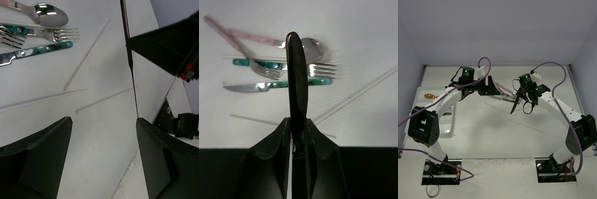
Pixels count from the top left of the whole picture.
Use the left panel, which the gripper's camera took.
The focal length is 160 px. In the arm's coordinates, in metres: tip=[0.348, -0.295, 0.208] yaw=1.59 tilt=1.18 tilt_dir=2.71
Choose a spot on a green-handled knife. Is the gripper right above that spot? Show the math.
Green-handled knife: pixel (25, 55)
Spot straight below the gripper: (29, 118)
Gap right in the image: about -0.016 m
Gap up in the image: about 0.104 m
Image right, in the arm's axes = (cos(yaw), sin(yaw)) = (cos(1.59), sin(1.59)) = (-0.019, 1.000)
Image up, in the arm's axes = (-sin(yaw), cos(yaw)) = (-1.000, -0.019)
Move = gap right * image right + gap up * image up = -0.016 * (-0.019, 1.000) + 0.104 * (-1.000, -0.019) = (-0.104, -0.018) m
New position = tip + move = (0.348, -0.295) + (-0.104, -0.018) = (0.244, -0.313) m
Length of the move = sqrt((-0.104)^2 + (-0.018)^2) = 0.106 m
Lined up (within 0.02 m)? 0.106 >= 0.02, so no
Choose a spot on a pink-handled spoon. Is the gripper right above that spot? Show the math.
Pink-handled spoon: pixel (47, 14)
Spot straight below the gripper: (29, 118)
Gap right in the image: about 0.009 m
Gap up in the image: about 0.178 m
Image right, in the arm's axes = (cos(yaw), sin(yaw)) = (cos(1.59), sin(1.59)) = (-0.019, 1.000)
Image up, in the arm's axes = (-sin(yaw), cos(yaw)) = (-1.000, -0.019)
Move = gap right * image right + gap up * image up = 0.009 * (-0.019, 1.000) + 0.178 * (-1.000, -0.019) = (-0.178, 0.006) m
New position = tip + move = (0.348, -0.295) + (-0.178, 0.006) = (0.170, -0.289) m
Length of the move = sqrt((-0.178)^2 + 0.006^2) = 0.178 m
Lined up (within 0.02 m)? 0.178 >= 0.02, so no
